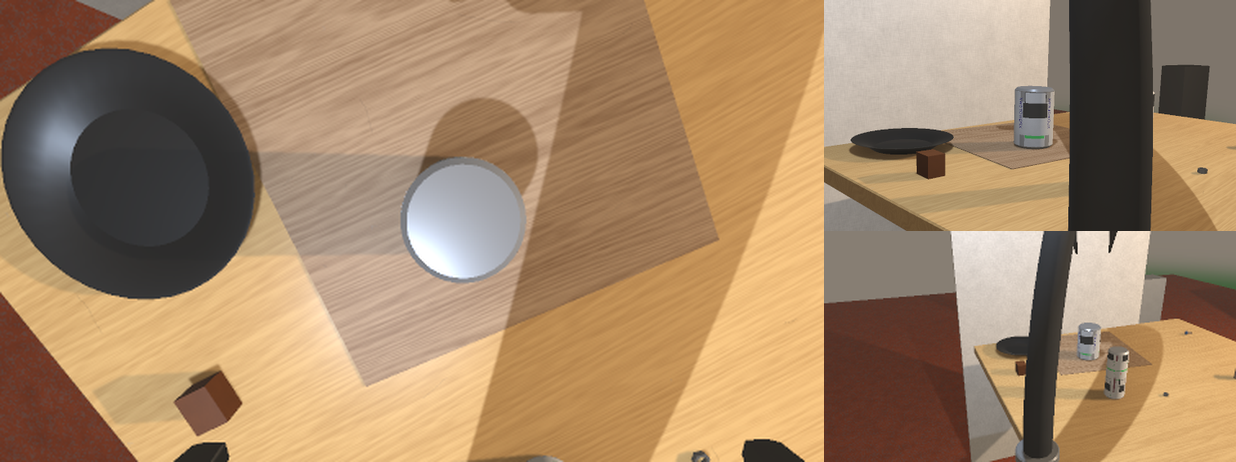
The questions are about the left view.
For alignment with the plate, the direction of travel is left.
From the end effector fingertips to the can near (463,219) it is 0.232 m.
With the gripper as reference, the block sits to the left.
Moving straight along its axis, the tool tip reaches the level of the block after 0.261 m.
